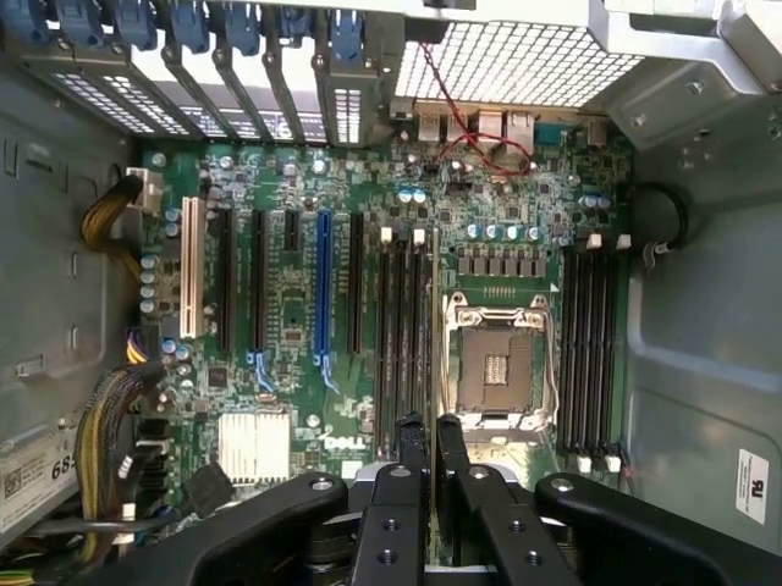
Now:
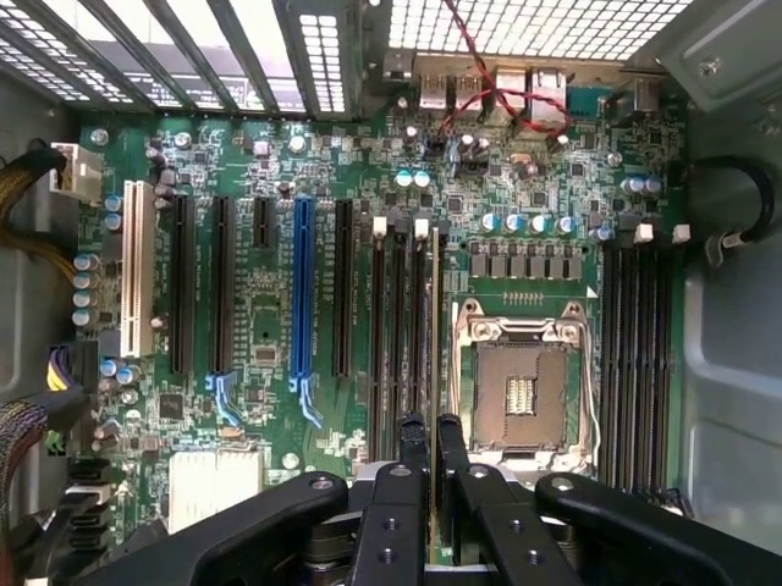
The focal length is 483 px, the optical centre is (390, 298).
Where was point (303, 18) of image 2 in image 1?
[337, 90]
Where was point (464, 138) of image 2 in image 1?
[454, 164]
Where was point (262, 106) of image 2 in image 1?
[290, 136]
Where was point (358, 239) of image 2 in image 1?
[368, 244]
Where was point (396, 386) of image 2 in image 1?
[398, 361]
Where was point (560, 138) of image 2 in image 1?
[530, 164]
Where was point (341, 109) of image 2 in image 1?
[355, 140]
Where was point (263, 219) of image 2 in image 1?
[292, 228]
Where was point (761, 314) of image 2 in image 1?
[679, 306]
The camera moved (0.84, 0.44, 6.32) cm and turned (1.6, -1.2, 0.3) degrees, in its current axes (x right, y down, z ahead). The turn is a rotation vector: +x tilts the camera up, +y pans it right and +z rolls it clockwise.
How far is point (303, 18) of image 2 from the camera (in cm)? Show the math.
Match in image 1: (337, 90)
Lens distortion: small
With the camera's turn undone = (337, 90) rotated by (-1.6, 1.2, -0.3) degrees = (347, 106)
Shift in y = 106 - 18 = 88 px
Pixels from centre = 106 - 298 = -192 px
Depth = (focal length · move down - pixels from centre · move ahead) / shift = (483 · 0.44 - (-192) · 6.32) / 88 = (212.52 - (-1213.44)) / 88 = 1425.96 / 88 = 16.2 cm
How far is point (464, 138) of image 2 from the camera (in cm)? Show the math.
Match in image 1: (454, 164)
Lens distortion: small
With the camera's turn undone = (454, 164) rotated by (-1.6, 1.2, -0.3) degrees = (463, 178)
Shift in y = 178 - 138 = 40 px
Pixels from centre = 178 - 298 = -120 px
Depth = (focal length · move down - pixels from centre · move ahead) / shift = (483 · 0.44 - (-120) · 6.32) / 40 = (212.52 - (-758.4)) / 40 = 970.92 / 40 = 24.3 cm
